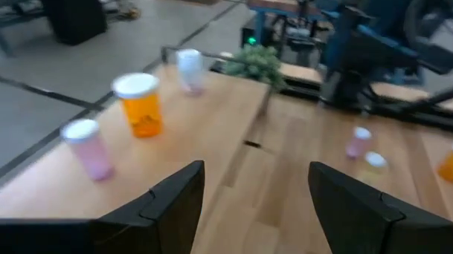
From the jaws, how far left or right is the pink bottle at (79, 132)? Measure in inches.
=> left: 6.0
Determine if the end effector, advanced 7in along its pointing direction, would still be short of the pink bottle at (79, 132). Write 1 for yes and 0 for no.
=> 0
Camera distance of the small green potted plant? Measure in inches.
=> 19.8
